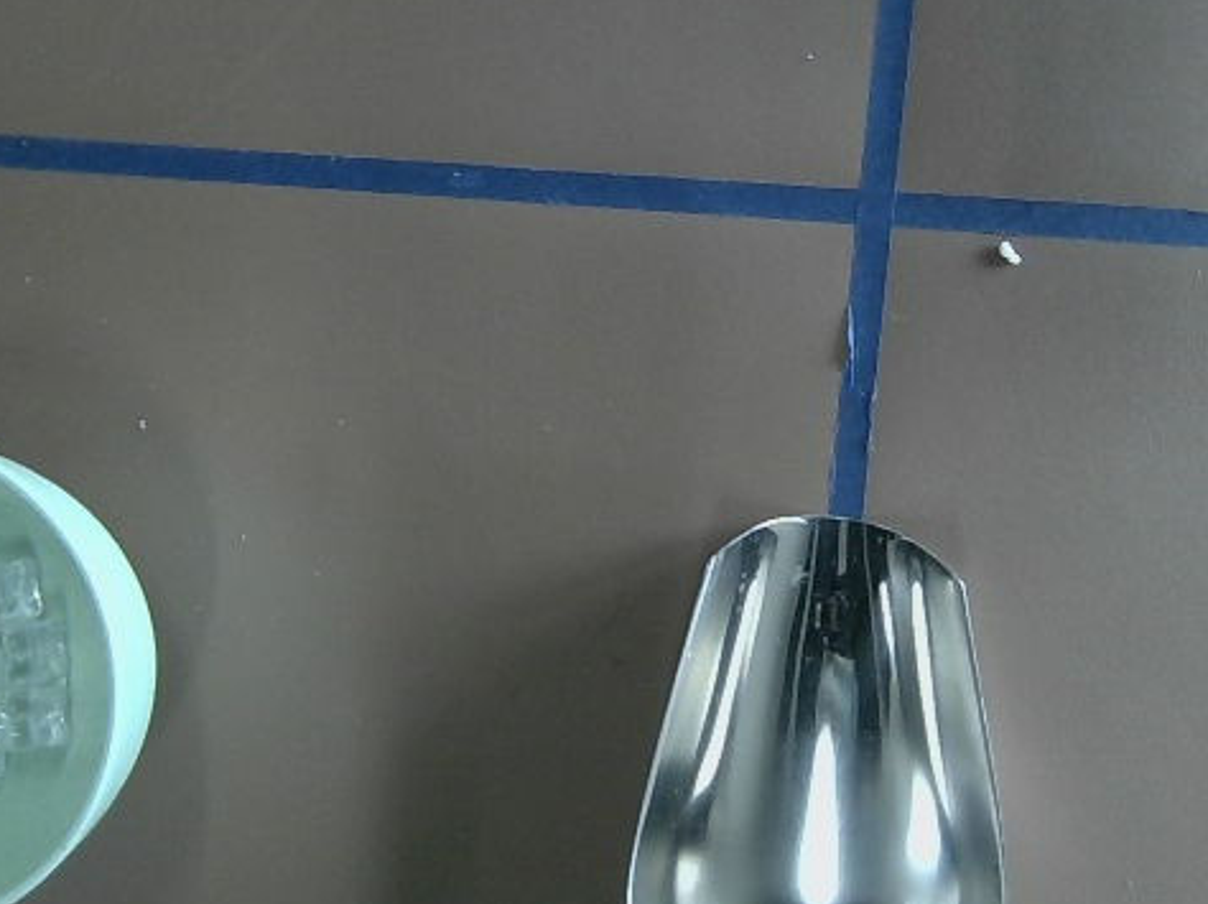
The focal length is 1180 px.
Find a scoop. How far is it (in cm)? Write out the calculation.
Location: (816, 895)
Opposite edges: (646, 800), (995, 800)
Size in pixels = 995 − 646 = 349 px
True size ≈ 9.3 cm
Depth = focal length × true size / size in pixels = 1180 × 9.3 / 349 = 31.4 cm
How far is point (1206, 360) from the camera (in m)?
0.327
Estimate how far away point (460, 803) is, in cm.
35.4
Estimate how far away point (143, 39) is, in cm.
35.6
